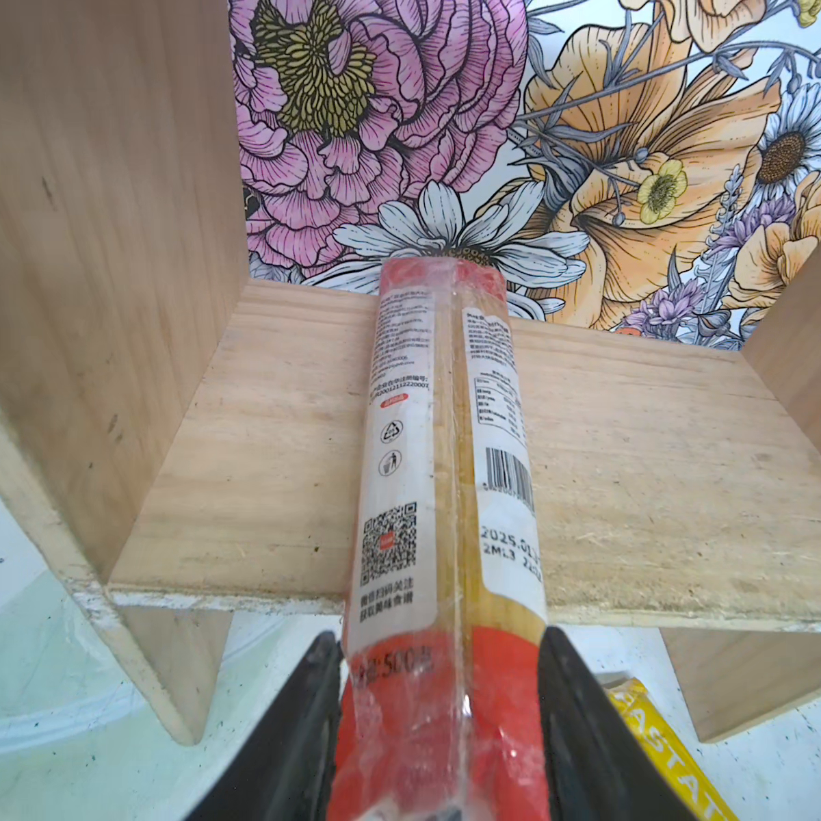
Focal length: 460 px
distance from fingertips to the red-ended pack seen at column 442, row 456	0.094m
